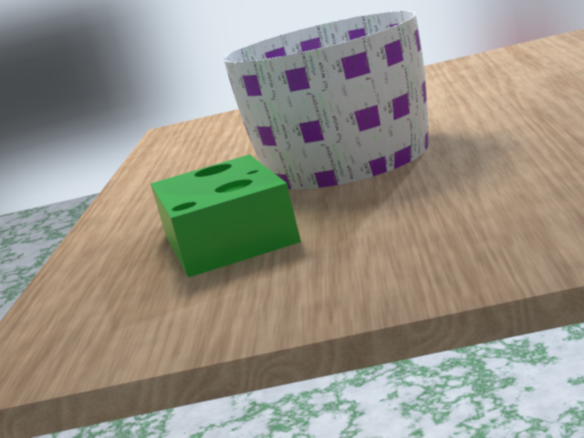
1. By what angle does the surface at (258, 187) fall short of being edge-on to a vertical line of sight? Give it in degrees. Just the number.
88
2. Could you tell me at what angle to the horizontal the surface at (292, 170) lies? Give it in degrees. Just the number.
81
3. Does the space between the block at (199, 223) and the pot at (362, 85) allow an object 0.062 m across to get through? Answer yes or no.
no
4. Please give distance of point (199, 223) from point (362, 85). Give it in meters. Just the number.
0.284
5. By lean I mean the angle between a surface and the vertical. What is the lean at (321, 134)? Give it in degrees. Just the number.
7
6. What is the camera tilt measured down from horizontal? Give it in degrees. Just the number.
17
